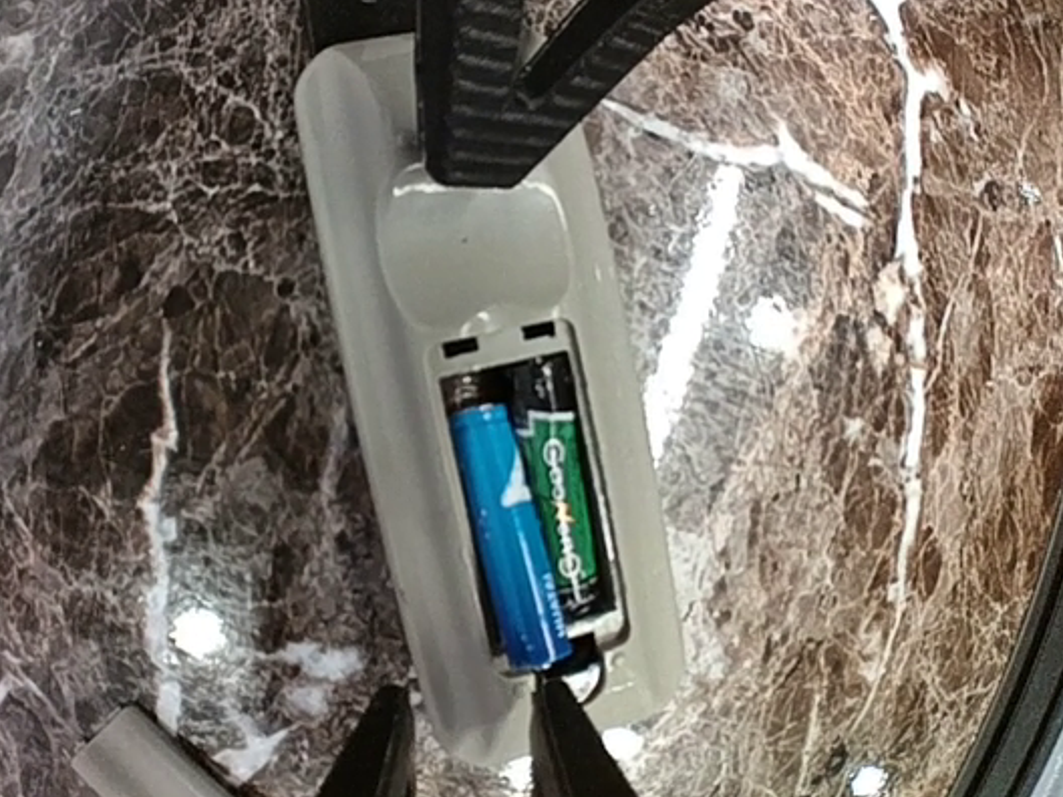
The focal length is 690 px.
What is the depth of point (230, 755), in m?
0.118
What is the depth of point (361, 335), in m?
0.107
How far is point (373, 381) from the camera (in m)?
0.107
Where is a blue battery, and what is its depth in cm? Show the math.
Pixel: (500, 502)
Opposite edges: (478, 545), (542, 529)
Apparent size = √((542 - 478)² + (545 - 529)²) = 66 px
True size ≈ 1.0 cm
Distance = focal length · true size / apparent size = 690 · 1.0 / 66 = 10.5 cm
